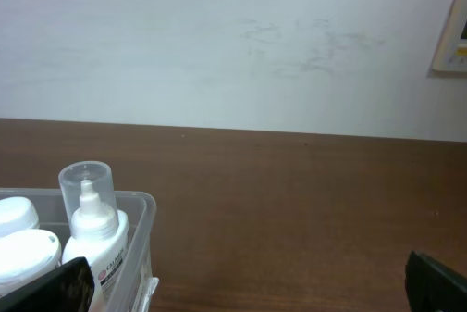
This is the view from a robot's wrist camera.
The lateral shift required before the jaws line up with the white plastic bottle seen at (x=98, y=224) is nine centimetres left.
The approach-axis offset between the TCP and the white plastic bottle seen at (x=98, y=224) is nine centimetres.
